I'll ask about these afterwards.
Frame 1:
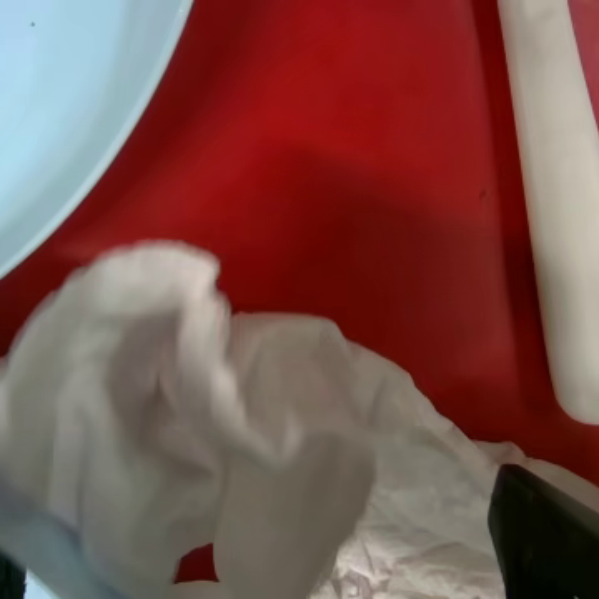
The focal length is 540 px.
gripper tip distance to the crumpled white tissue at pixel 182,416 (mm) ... 25
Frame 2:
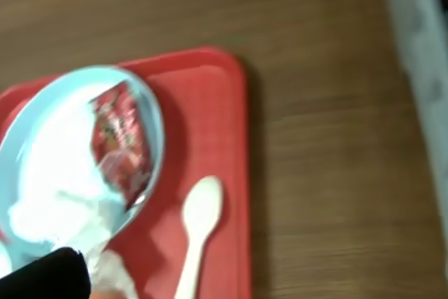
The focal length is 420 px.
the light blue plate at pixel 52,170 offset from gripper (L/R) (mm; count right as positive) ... -223
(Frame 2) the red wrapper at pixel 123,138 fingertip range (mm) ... 314
